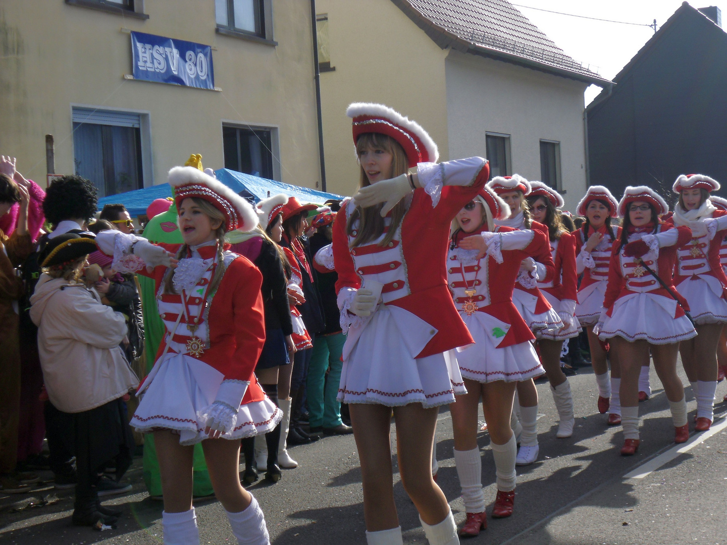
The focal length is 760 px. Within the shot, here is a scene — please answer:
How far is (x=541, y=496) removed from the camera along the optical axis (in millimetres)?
5035

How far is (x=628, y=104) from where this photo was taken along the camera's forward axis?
2848 centimetres

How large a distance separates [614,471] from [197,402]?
3506 mm

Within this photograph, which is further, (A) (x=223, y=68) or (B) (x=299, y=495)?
(A) (x=223, y=68)

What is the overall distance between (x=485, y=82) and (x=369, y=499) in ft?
52.0

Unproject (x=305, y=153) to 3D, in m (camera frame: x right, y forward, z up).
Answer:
(-1.05, 13.67, 2.14)

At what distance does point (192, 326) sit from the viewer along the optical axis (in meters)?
3.43

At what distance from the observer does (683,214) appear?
23.2 ft

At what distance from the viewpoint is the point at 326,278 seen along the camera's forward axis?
7.69 m

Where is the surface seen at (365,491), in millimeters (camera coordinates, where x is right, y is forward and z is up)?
(7, 3133, -905)

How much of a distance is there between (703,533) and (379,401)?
230 centimetres

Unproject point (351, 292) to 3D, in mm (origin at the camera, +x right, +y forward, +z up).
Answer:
(-53, 3279, -88)

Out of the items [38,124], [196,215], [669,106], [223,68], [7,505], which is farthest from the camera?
[669,106]

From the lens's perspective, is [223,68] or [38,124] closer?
[38,124]

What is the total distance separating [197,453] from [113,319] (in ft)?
3.58

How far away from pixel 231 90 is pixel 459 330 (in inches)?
389

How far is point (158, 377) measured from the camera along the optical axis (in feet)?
11.1

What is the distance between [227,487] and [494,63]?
16.1 metres

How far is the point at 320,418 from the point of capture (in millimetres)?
7355

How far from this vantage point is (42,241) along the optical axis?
5.46 m

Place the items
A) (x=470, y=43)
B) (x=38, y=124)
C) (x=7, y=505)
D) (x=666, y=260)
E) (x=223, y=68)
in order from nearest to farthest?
1. (x=7, y=505)
2. (x=666, y=260)
3. (x=38, y=124)
4. (x=223, y=68)
5. (x=470, y=43)

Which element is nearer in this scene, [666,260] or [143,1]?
[666,260]

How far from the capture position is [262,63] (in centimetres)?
1282
